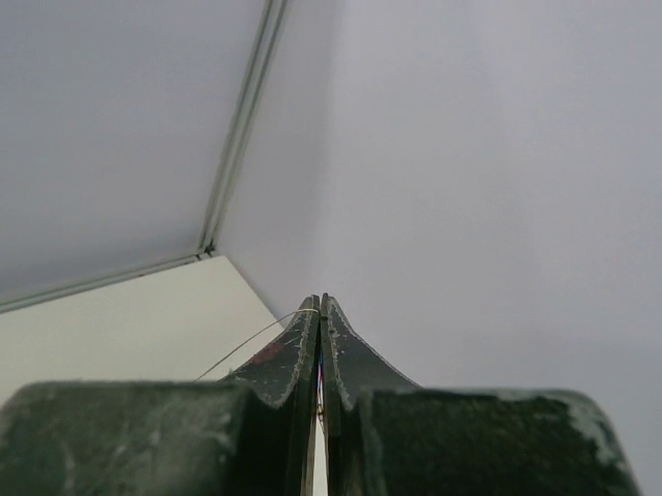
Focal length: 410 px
[request] 0.2 metres — is the surface at 651,163 closer than that to the camera? Return a boolean.
[reply] False
[request] Pick the farther one: the surface at 628,375 or the surface at 296,246. Reply in plain English.
[reply] The farther one is the surface at 296,246.
[request] The surface at 329,70 vs the surface at 617,191: how much deeper into the scene is the first? Reply in plain English.
[reply] By about 0.211 metres.
[request] Say the depth of the surface at 287,141. Reply in plain English.
[reply] 0.741 metres, roughly.
[request] For this image, determine the depth of the surface at 145,116. Reply in plain English.
[reply] Maybe 0.654 metres.
[request] Give the 3D distance separating the surface at 651,163 and the surface at 287,141. Reply in plain English.
[reply] It comes to 0.538 metres.
[request] dist the surface at 296,246 to the surface at 329,70? Reply in plain English.
[reply] It comes to 0.321 metres.
[request] I want to know how far the surface at 145,116 is from the surface at 617,191. Reply in plain English.
[reply] approx 0.667 metres
